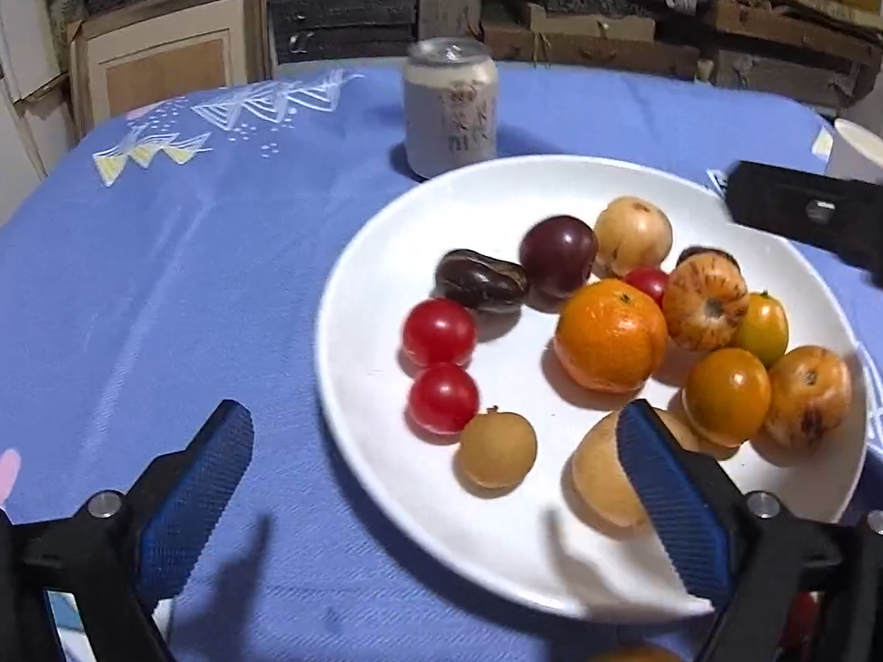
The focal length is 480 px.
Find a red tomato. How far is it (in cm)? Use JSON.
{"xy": [442, 404], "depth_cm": 16.5}
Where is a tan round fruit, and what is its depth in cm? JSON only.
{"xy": [498, 446], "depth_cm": 14.9}
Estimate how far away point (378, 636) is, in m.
0.13
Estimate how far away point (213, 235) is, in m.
0.29
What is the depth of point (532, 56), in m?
1.15
